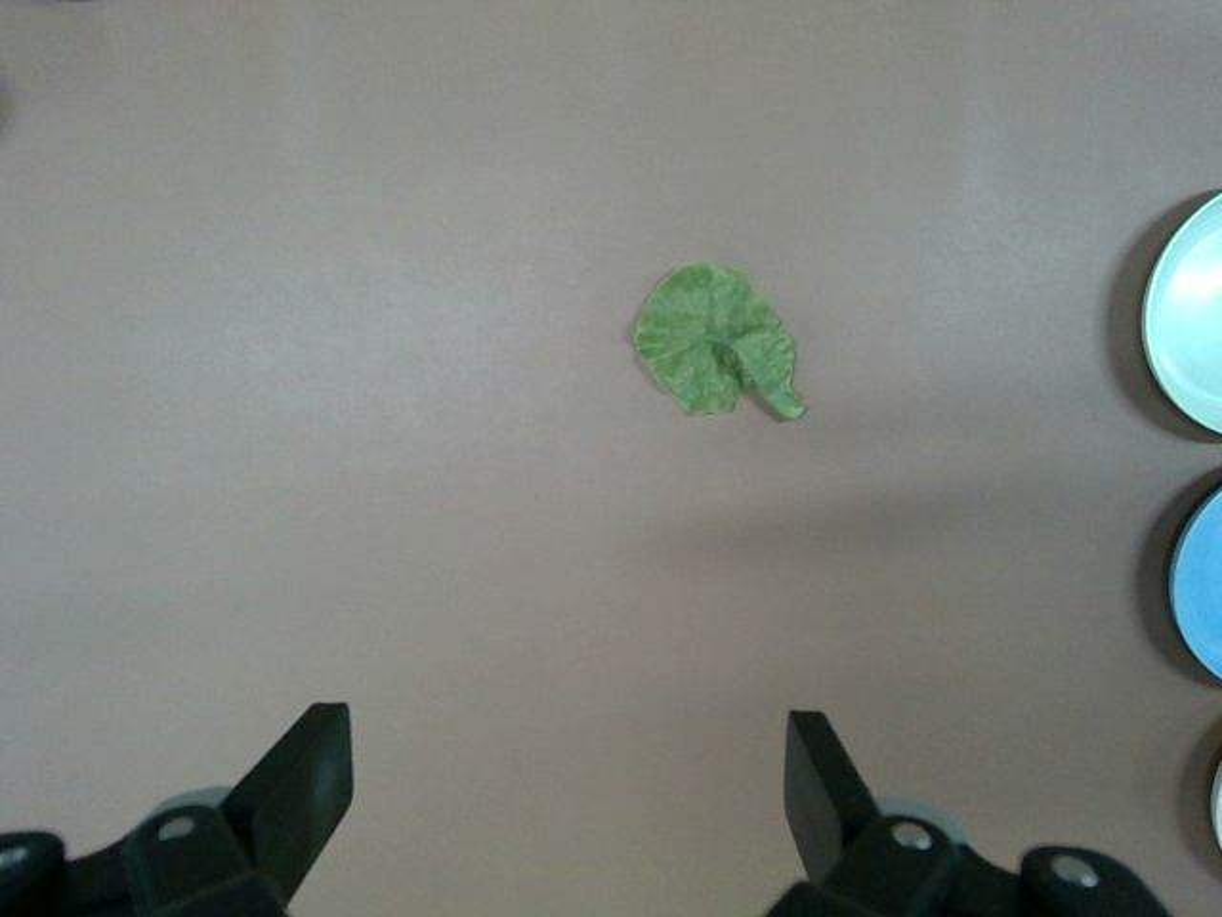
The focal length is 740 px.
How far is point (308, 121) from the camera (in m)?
0.57
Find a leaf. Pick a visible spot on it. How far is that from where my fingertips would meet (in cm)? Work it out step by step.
Where the fingertips would meet: at (570, 746), depth: about 16.4 cm
Leaf: at (715, 344), depth: about 58.3 cm
Ahead = object depth - fingertip depth = 58.3 - 16.4 = 41.9 cm
Right of the fingertips: about 8.8 cm
Down from the fingertips: about -15.8 cm
Straight-line distance = sqrt(ahead^2 + right^2 + down^2) = sqrt(41.9^2 + 8.8^2 + (-15.8)^2) = 45.6 cm
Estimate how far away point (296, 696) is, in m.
0.63
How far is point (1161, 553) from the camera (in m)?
0.60
